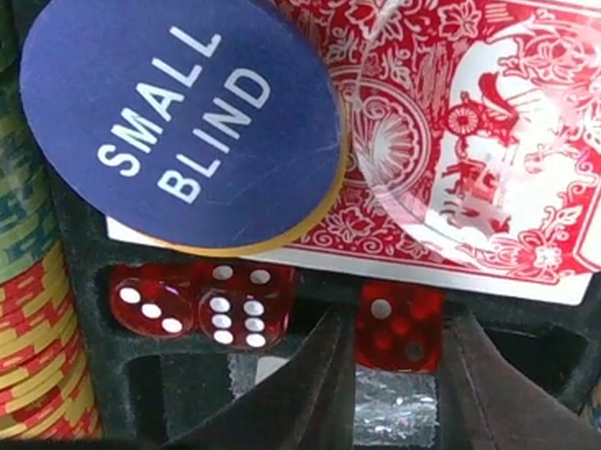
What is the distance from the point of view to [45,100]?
0.365ft

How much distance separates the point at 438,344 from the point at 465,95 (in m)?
0.061

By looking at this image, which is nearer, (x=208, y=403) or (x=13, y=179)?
(x=13, y=179)

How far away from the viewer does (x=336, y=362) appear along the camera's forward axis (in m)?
0.116

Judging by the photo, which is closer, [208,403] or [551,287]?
[551,287]

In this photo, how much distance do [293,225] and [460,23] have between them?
1.67 inches

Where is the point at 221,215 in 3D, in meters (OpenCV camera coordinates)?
(-0.012, -0.002, 0.119)

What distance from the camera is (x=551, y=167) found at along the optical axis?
10.6 centimetres

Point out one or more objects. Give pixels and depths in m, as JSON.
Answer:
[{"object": "red card deck", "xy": [482, 197], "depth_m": 0.112}]

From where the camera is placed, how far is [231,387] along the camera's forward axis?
0.629ft

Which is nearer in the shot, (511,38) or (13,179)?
(511,38)

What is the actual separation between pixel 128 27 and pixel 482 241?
0.064 metres

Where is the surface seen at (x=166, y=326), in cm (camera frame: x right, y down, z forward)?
(-2.7, 2.1, 15.3)

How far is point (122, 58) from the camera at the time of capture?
10.4 cm

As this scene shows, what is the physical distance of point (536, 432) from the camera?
0.255 ft

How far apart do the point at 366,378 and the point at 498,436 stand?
10.1cm

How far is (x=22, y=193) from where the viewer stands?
12.7 cm

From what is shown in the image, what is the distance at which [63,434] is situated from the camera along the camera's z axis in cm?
16.4
